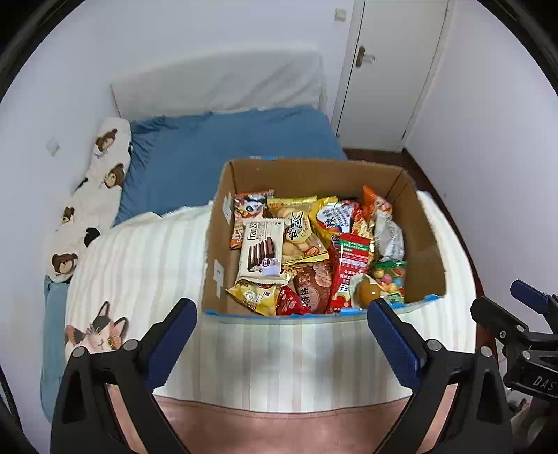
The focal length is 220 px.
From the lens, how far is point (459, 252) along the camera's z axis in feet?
1.203

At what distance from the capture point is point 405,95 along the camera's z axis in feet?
4.511

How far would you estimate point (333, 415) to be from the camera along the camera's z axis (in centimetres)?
24.8

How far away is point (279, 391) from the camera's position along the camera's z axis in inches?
10.50

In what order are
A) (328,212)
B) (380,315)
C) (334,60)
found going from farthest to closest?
(334,60) > (328,212) > (380,315)

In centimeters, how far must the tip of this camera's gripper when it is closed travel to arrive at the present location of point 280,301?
19.5

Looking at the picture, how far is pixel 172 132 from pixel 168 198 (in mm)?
589

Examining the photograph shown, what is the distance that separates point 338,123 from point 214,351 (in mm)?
1892

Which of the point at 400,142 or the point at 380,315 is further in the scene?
the point at 400,142

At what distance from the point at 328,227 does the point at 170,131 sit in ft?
4.248

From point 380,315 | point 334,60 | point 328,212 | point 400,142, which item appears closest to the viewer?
point 380,315

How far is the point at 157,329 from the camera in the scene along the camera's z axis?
0.077 metres

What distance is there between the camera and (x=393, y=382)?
262mm

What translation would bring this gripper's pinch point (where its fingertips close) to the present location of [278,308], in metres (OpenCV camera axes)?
(-0.004, 0.073, 0.180)

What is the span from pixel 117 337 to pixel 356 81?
6.390ft

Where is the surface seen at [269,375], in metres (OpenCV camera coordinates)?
(-0.017, 0.211, 0.278)

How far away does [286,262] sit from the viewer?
353mm

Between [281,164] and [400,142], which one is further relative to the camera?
[400,142]

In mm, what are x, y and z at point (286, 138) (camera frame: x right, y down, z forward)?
(35, -555, 1121)

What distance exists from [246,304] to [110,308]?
0.270m

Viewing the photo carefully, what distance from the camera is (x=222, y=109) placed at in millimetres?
1294

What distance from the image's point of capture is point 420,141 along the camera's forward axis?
1.646m

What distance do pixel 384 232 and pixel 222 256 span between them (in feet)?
0.886

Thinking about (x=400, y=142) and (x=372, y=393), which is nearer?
(x=372, y=393)

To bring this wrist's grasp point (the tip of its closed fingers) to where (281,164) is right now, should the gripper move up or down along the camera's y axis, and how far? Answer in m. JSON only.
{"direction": "up", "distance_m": 0.158}

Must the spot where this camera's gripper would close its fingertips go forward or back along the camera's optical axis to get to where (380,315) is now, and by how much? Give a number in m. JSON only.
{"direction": "back", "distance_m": 0.035}

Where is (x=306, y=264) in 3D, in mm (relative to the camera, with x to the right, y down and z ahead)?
(41, 45, 343)
